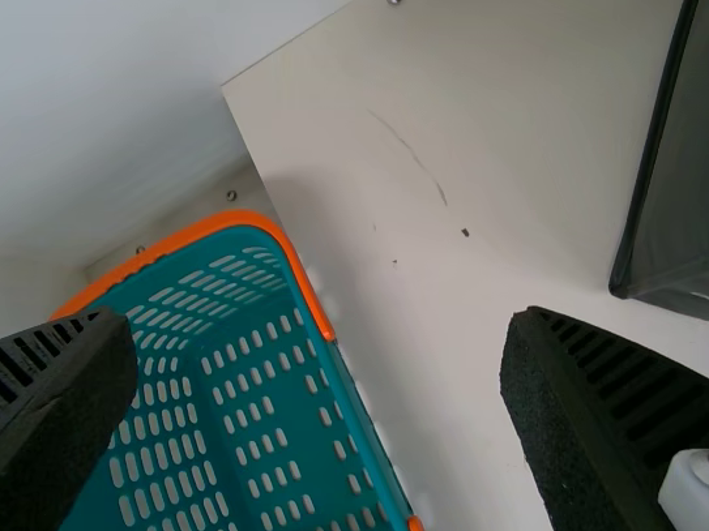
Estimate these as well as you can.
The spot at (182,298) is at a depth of 483 millimeters.
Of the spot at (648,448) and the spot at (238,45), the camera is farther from the spot at (238,45).
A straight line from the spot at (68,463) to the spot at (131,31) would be 370 millimeters long.
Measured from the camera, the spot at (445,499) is 363 millimeters away.
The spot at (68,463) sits 85 millimeters from the camera.
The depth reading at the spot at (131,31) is 372 millimeters.
